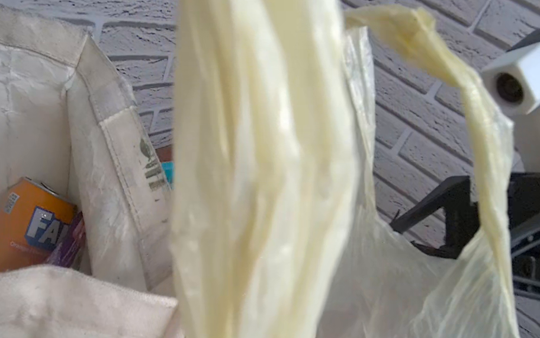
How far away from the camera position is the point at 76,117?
334mm

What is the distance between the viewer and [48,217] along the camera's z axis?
36.0 cm

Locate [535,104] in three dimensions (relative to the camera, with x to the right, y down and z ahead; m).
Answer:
(0.144, -0.030, 0.246)

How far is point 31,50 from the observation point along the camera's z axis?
344 mm

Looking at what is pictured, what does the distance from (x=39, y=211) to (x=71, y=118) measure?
91 mm

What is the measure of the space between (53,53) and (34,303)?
0.259 meters

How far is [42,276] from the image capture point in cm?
14.8

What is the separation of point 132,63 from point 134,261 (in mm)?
473

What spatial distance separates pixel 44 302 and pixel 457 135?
25.25 inches

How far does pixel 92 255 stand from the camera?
255 mm

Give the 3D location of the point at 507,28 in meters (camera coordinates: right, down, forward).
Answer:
(0.314, -0.167, 0.618)

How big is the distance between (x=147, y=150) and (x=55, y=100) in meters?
0.140

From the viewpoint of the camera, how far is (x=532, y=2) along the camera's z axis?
602mm

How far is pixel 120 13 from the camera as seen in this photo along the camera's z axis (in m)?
0.570

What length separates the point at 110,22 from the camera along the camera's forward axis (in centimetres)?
56.2

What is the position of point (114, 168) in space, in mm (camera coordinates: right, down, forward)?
(-113, 1, 282)

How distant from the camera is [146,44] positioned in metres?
0.646
